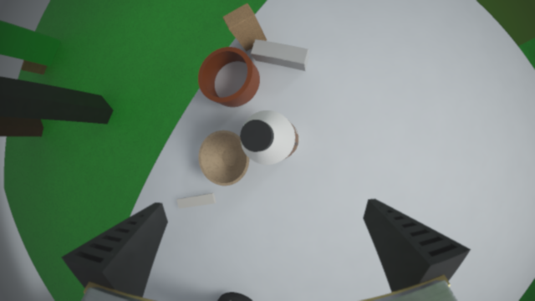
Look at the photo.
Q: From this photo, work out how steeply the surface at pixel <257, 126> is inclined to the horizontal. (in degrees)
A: 0
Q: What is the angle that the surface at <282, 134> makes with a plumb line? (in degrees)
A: 30
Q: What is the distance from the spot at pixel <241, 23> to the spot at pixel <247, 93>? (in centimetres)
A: 10.6
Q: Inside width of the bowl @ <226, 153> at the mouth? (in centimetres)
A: 7.8
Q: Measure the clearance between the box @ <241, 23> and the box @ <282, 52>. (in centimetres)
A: 0.6
